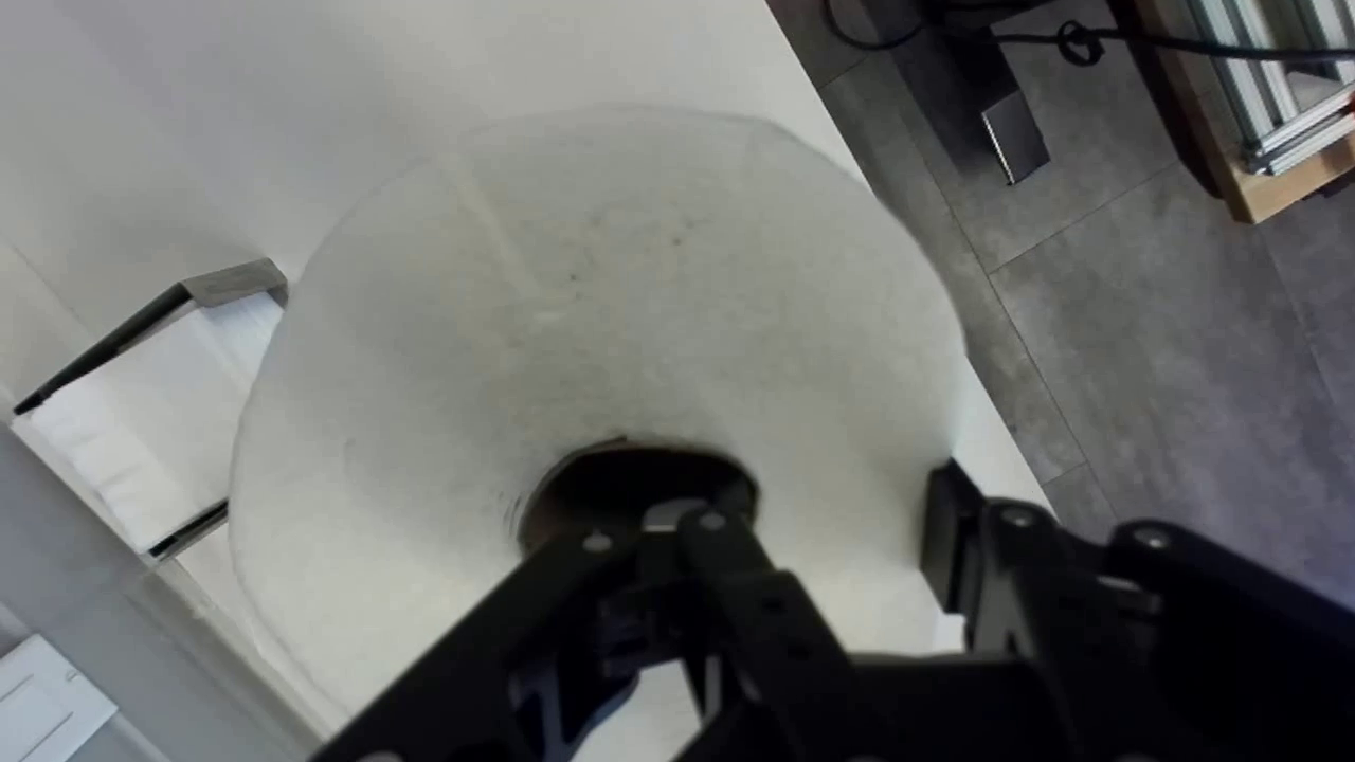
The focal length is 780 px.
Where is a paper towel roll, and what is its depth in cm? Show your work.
Location: (632, 276)
Endpoints: (240, 436), (963, 358)
Span in the image = sqrt((963 - 240)**2 + (436 - 358)**2) = 727 px
Real span ~ 13.3 cm
Depth = focal length * real span / span in the image = 780 * 13.3 / 727 = 14.3 cm
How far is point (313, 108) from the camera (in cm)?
57.9
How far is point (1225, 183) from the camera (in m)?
0.738
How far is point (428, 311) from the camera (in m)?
0.138
